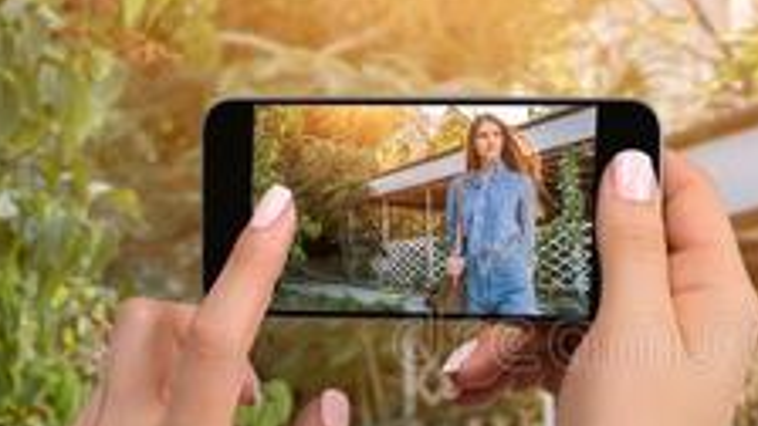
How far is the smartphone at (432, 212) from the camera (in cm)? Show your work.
Edge pixels: (202, 164), (659, 164)
Actual size across the view ≈ 19.7 cm
Size in the image = 659 - 202 = 457 px
Focal length ≈ 2080 px
Depth = focal length · actual size / size in the image = 2080 · 19.7 / 457 = 89.7 cm
